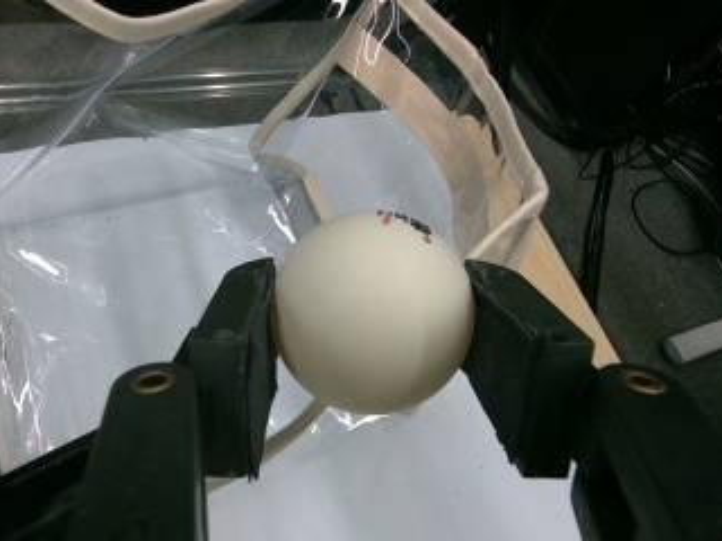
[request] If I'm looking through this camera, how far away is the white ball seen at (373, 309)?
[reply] ~8.2 cm
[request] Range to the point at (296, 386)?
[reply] ~33.1 cm
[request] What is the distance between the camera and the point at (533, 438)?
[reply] ~7.7 cm
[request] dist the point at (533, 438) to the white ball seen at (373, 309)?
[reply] ~3.2 cm
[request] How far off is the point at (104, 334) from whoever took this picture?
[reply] ~30.9 cm
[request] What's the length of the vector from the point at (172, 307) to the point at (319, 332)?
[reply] ~27.5 cm
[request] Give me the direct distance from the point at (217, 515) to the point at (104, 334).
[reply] ~13.4 cm
